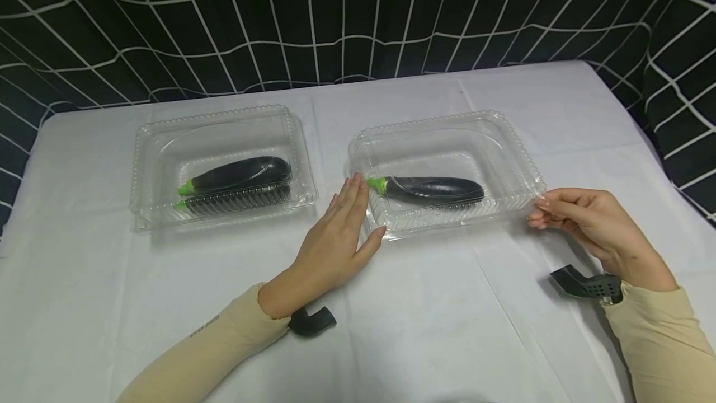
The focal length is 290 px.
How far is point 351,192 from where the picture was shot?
0.362 m

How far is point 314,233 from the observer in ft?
1.130

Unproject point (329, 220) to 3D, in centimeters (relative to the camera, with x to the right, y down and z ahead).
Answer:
(-1.5, 2.3, 33.6)

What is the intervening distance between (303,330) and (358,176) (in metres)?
0.211

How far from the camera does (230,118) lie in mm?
395

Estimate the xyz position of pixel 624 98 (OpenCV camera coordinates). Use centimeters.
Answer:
(53.4, -21.9, 55.0)

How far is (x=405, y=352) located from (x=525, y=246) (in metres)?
0.228

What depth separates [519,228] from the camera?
410 millimetres

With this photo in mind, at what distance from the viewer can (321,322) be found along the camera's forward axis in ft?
1.110

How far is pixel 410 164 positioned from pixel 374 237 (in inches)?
7.21

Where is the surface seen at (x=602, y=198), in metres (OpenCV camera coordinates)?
(0.301, -0.006, 0.336)

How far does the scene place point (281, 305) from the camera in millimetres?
306

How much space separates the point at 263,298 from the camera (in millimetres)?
310

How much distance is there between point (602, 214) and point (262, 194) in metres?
0.409

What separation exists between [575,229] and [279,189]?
1.274ft

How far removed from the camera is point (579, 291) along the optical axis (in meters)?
0.335

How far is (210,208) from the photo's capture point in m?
0.397

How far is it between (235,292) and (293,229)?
118 mm
